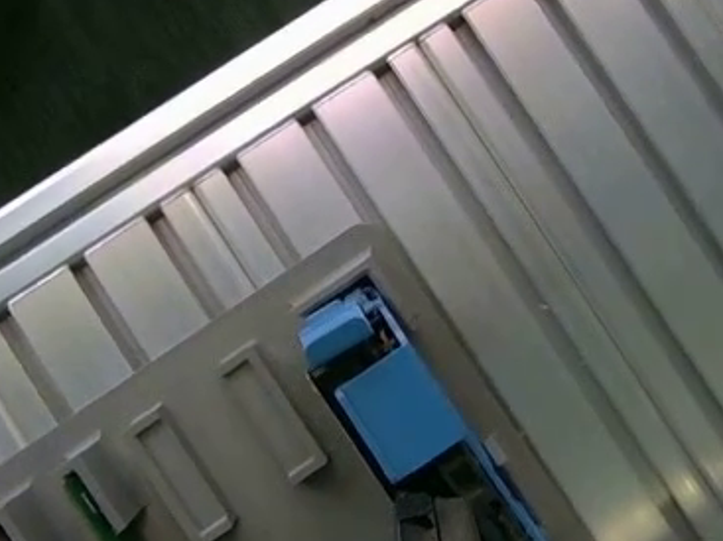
<question>From where this photo was taken, how far away is the spot at (x=272, y=126)? Tell me briefly.</question>
<answer>Around 34.1 cm.</answer>
<question>From where this photo was taken, how far away is the spot at (x=467, y=252)? Tell me briefly.</question>
<answer>Around 34.3 cm.</answer>
<question>From where this photo was taken, how far away is the spot at (x=599, y=83)? Tell me briefly.</question>
<answer>Around 34.2 cm.</answer>
<question>From where this photo was taken, how far away is the spot at (x=36, y=506)? Tell me briefly.</question>
<answer>Around 33.6 cm.</answer>
